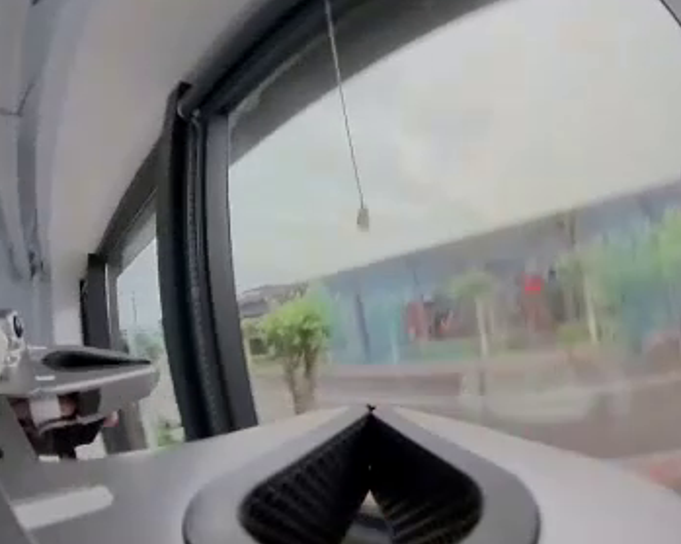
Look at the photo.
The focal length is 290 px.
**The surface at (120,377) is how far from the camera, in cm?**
17.8 centimetres, roughly.

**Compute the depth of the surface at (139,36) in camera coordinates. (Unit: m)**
I'd say 0.424 metres.

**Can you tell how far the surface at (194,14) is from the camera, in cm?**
Its depth is about 41.3 centimetres.

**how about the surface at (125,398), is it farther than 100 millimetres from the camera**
Yes.

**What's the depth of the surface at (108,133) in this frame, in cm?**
The surface at (108,133) sits about 67.6 centimetres away.

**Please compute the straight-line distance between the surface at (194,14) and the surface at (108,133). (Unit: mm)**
Around 471 millimetres.

